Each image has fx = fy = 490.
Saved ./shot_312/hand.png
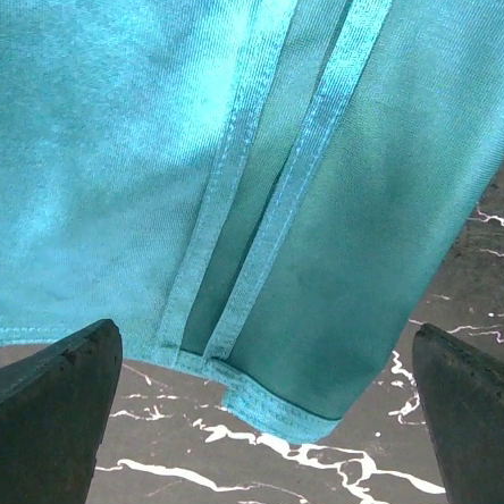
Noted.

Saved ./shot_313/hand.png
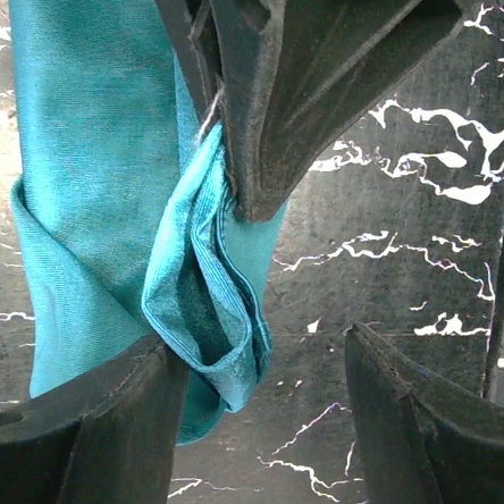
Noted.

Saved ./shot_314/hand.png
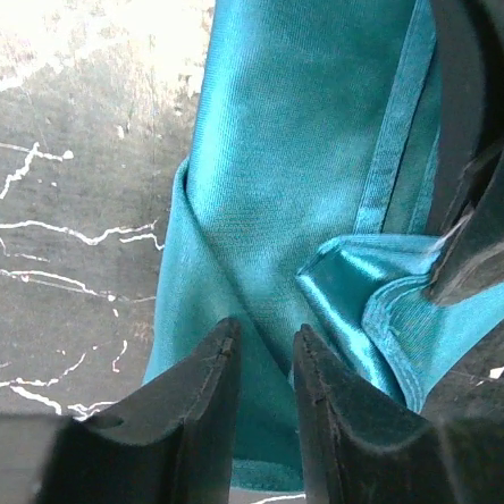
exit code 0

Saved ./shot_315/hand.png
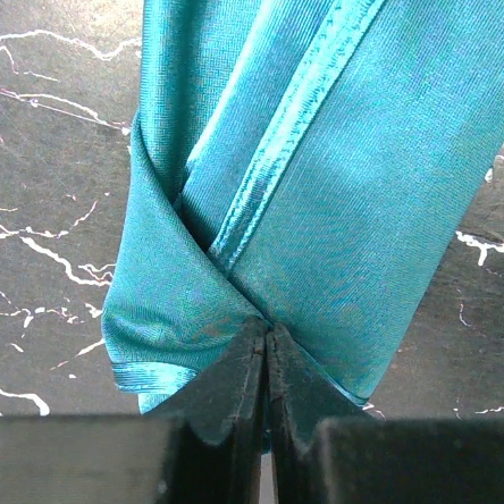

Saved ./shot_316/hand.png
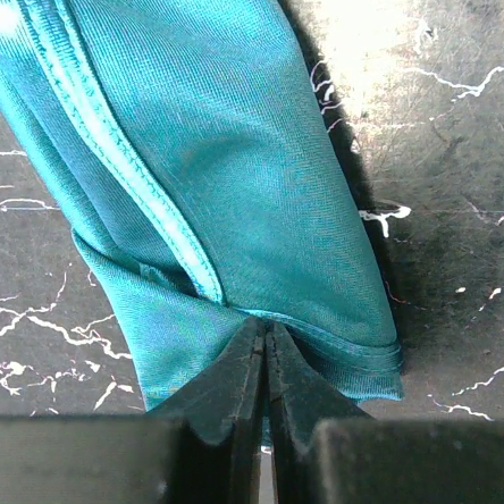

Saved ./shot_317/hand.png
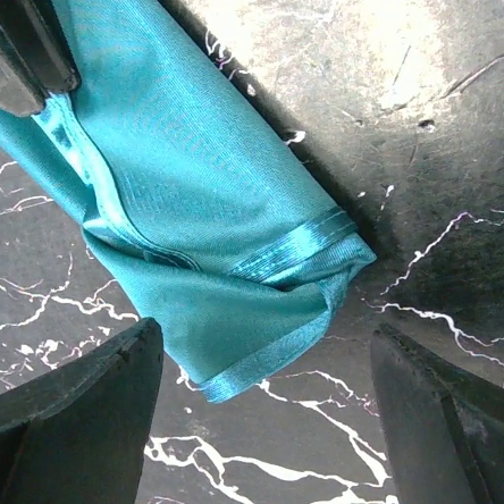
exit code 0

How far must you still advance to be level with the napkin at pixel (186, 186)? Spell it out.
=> four centimetres
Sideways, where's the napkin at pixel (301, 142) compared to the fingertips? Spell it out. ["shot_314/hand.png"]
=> right one centimetre
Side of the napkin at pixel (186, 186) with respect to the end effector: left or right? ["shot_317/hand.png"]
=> left
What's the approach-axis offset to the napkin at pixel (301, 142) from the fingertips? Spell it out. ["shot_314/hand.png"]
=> four centimetres
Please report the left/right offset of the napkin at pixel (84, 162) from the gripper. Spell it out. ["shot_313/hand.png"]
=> left six centimetres
